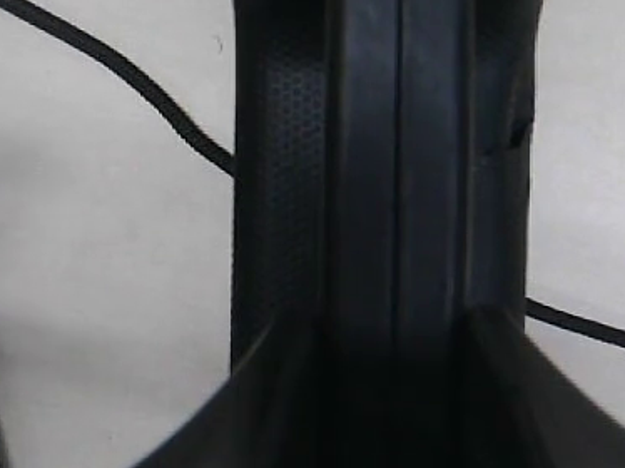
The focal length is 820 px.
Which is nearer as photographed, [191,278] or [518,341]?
[518,341]

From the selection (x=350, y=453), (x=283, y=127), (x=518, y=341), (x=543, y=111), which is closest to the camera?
(x=350, y=453)

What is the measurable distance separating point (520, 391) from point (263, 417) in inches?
1.06

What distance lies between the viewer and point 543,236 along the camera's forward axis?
0.327 meters

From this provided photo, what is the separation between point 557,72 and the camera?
0.324m

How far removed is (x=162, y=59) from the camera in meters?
0.338

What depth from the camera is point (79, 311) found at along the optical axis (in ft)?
1.137

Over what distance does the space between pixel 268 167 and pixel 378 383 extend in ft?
0.166

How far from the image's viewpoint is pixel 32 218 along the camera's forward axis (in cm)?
34.7

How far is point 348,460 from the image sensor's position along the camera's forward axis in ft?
0.252

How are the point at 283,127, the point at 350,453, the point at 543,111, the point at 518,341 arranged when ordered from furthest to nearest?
the point at 543,111, the point at 283,127, the point at 518,341, the point at 350,453

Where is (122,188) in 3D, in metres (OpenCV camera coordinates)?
(-0.077, -0.019, 0.343)

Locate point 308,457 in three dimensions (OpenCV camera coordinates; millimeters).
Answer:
(0, 20, 78)

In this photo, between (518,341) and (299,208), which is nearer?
(518,341)

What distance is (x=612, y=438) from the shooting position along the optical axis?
78 mm

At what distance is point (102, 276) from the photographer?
345mm

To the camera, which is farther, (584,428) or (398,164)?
(398,164)

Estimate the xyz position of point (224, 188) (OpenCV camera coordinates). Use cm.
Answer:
(-3.6, -1.9, 33.8)

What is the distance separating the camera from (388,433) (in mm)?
107

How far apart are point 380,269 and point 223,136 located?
239 mm

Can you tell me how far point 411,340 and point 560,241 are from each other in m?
0.237

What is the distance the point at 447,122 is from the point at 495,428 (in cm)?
4.2
